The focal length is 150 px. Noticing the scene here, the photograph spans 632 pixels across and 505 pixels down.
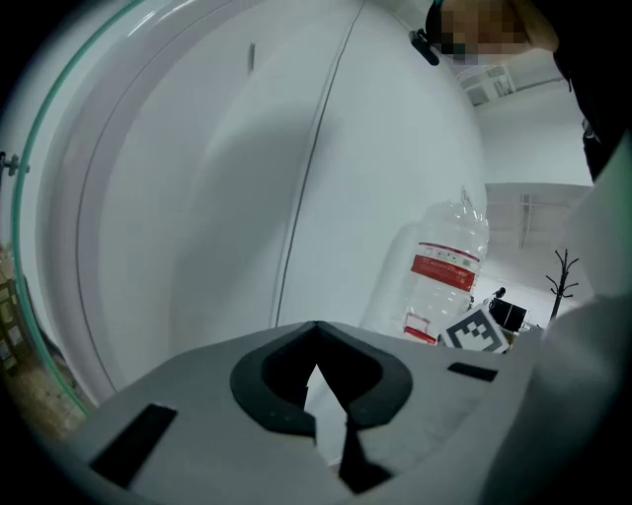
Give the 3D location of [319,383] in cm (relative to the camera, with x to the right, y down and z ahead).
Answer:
(1.1, 54.9, 50.0)

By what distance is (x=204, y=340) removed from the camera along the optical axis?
322 mm

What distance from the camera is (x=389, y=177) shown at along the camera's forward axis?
0.44m

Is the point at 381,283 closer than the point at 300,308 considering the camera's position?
No

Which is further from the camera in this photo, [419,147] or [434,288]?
[419,147]

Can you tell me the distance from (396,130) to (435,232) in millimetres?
400

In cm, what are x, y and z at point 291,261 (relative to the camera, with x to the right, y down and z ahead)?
(-6.4, 2.7, 37.6)

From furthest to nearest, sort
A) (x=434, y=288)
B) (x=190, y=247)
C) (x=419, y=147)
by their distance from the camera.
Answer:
(x=419, y=147) > (x=434, y=288) > (x=190, y=247)

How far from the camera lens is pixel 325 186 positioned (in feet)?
1.23

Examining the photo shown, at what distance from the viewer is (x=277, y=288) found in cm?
37.5

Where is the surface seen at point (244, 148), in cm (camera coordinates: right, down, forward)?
(-16.9, -24.1, 28.8)

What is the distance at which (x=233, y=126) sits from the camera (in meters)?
0.27

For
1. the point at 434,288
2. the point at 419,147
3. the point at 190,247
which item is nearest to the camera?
the point at 190,247

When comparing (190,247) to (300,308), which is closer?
(190,247)

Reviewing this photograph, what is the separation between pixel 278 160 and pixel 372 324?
592mm

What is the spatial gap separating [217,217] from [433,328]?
2.427ft

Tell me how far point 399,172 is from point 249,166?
0.48 m

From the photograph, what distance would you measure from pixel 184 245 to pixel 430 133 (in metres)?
1.04

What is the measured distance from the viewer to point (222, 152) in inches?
10.71

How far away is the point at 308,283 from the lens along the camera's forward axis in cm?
40.3

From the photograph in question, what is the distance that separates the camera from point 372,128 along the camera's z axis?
39.2cm

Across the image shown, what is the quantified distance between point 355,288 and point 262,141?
1.609 feet

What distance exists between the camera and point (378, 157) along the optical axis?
16.39 inches
